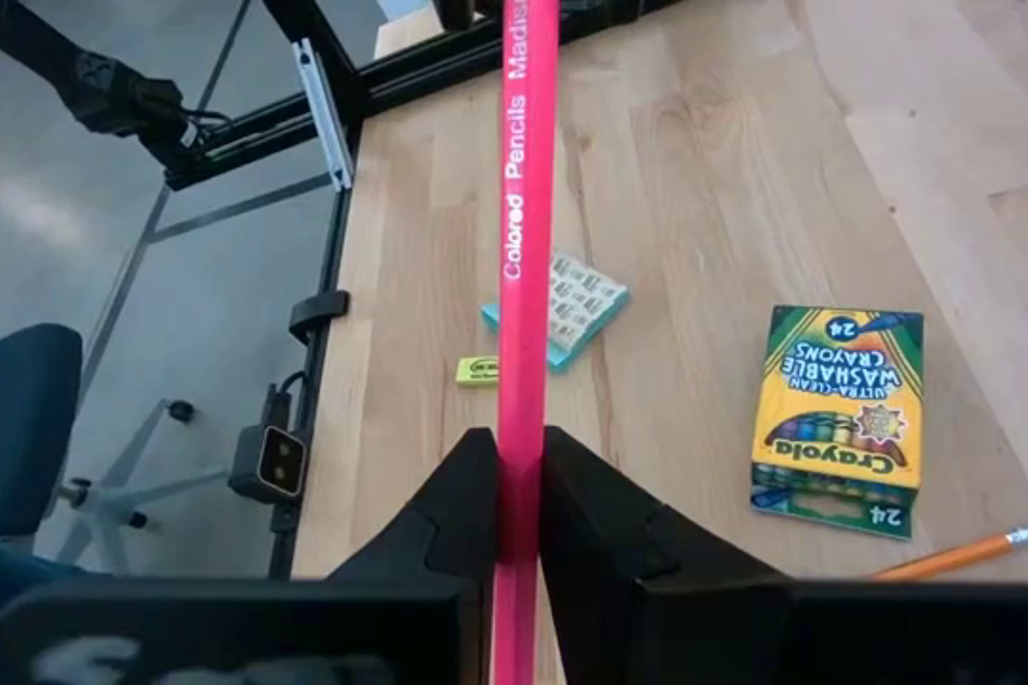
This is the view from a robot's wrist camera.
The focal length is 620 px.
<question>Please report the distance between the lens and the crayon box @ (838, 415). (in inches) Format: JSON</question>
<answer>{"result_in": 12.2}</answer>
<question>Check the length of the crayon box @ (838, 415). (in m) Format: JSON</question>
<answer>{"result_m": 0.113}</answer>
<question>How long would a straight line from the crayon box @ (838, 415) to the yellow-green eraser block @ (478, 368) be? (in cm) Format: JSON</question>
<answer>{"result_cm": 22.2}</answer>
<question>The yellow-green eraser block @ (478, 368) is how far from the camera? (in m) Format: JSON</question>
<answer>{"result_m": 0.444}</answer>
